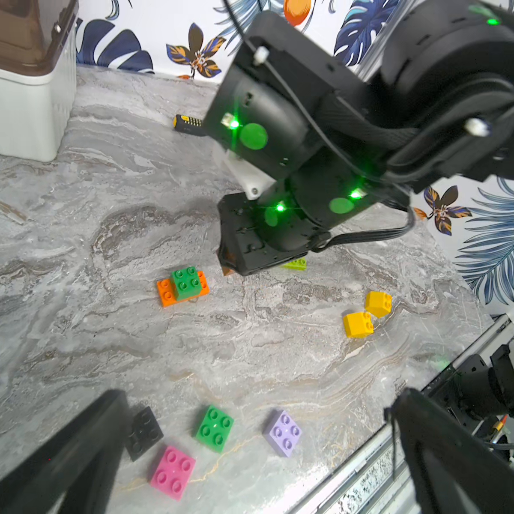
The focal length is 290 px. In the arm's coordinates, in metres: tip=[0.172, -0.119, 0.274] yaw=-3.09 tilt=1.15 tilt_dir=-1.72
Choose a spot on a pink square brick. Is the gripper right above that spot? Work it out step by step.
Pink square brick: pixel (174, 472)
Going straight down, the gripper lands at: (155, 450)
Error right in the picture: about 0.019 m
Error up in the picture: about -0.017 m
Picture right, in the arm's axes = (cos(yaw), sin(yaw)) = (cos(-3.09), sin(-3.09)) = (-0.999, -0.052)
Picture up, in the arm's axes = (-sin(yaw), cos(yaw)) = (0.052, -0.999)
Move = error right * picture right + error up * picture up = 0.019 * (-0.999, -0.052) + (-0.017) * (0.052, -0.999) = (-0.020, 0.016) m
New position = tip + move = (0.172, -0.119) + (-0.020, 0.016) = (0.152, -0.103) m
Length of the move = sqrt((-0.020)^2 + 0.016^2) = 0.026 m
Lined up (within 0.02 m)? 0.026 >= 0.02, so no
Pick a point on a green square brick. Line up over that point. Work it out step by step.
Green square brick: pixel (214, 431)
Going straight down, the gripper lands at: (155, 450)
Error right in the picture: about 0.055 m
Error up in the picture: about 0.016 m
Picture right, in the arm's axes = (cos(yaw), sin(yaw)) = (cos(-3.09), sin(-3.09)) = (-0.999, -0.052)
Picture up, in the arm's axes = (-sin(yaw), cos(yaw)) = (0.052, -0.999)
Move = error right * picture right + error up * picture up = 0.055 * (-0.999, -0.052) + 0.016 * (0.052, -0.999) = (-0.054, -0.019) m
New position = tip + move = (0.172, -0.119) + (-0.054, -0.019) = (0.118, -0.138) m
Length of the move = sqrt((-0.054)^2 + (-0.019)^2) = 0.057 m
Lined up already (within 0.02 m)? 0.057 >= 0.02, so no
